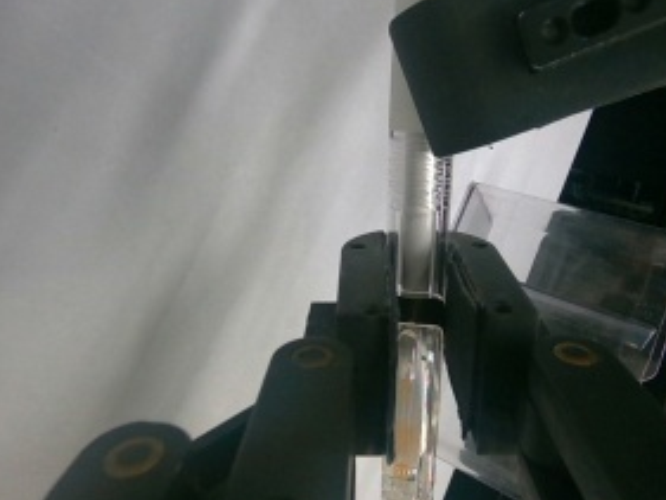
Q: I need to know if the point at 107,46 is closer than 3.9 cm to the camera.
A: nope
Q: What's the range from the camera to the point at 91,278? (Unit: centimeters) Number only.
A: 9.7
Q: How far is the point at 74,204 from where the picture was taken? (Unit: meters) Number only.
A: 0.090
